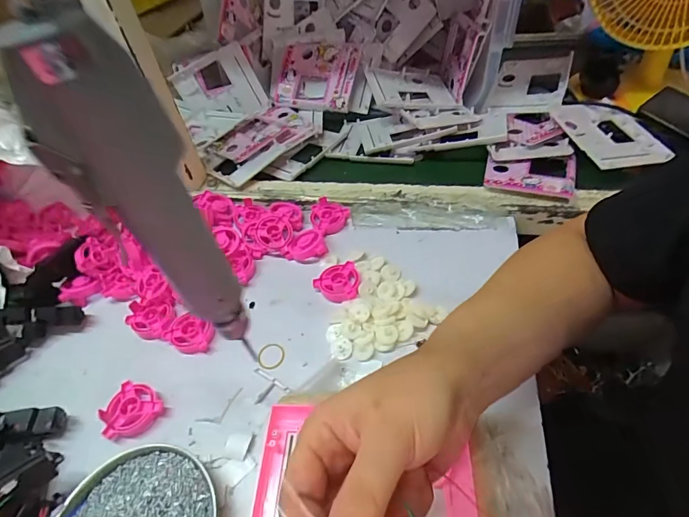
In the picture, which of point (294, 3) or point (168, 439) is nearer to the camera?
point (168, 439)

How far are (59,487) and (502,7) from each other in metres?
0.76

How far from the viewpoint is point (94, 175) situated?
164mm

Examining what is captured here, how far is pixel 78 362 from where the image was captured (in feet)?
1.50

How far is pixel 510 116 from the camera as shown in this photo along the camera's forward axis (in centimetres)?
64.1

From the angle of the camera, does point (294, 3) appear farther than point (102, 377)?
Yes

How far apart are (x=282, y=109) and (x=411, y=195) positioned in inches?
13.29

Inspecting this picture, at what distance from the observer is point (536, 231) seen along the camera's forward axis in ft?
1.73

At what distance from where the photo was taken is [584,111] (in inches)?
23.58

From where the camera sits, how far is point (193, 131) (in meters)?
0.71

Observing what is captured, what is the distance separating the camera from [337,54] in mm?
703

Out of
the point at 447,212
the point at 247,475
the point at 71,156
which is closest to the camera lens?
the point at 71,156

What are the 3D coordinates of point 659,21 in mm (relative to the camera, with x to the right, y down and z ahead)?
(417, -313, 526)

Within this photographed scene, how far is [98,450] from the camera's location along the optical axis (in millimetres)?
384

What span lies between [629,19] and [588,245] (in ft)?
1.35

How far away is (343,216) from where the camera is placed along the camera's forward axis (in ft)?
1.82

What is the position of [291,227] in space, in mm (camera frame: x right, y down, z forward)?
(-72, -42, 543)

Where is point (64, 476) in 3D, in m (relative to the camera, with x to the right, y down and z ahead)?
(-0.259, 0.202, 0.369)

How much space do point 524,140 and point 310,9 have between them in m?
0.48

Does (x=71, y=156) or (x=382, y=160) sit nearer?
(x=71, y=156)

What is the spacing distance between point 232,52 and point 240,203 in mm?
296

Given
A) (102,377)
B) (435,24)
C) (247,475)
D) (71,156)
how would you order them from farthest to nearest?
(435,24) → (102,377) → (247,475) → (71,156)

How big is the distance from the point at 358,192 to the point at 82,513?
457 mm
